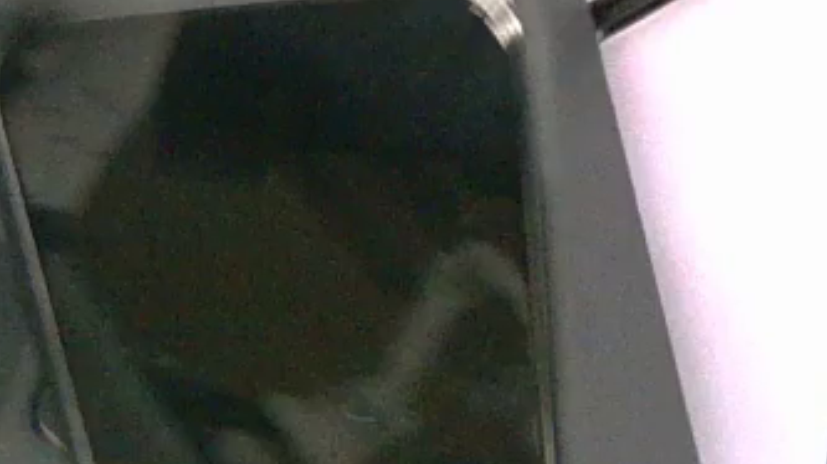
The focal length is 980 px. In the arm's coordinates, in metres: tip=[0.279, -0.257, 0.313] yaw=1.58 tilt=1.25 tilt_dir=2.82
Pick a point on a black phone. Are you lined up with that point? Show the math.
Black phone: at (269, 174)
Spot straight below the gripper: below the picture
Error right in the picture ≈ -0.003 m
Error up in the picture ≈ 0.040 m
Picture right, in the arm's axes = (cos(yaw), sin(yaw)) = (cos(1.58), sin(1.58)) = (-0.009, 1.000)
Picture up, in the arm's axes = (-sin(yaw), cos(yaw)) = (-1.000, -0.009)
Move = error right × picture right + error up × picture up = -0.003 × (-0.009, 1.000) + 0.040 × (-1.000, -0.009) = (-0.040, -0.003) m
New position = tip + move = (0.279, -0.257) + (-0.040, -0.003) = (0.239, -0.260) m
Length of the move = √((-0.040)² + (-0.003)²) = 0.040 m
Lined up (within 0.02 m)? 0.040 ≥ 0.02, so no
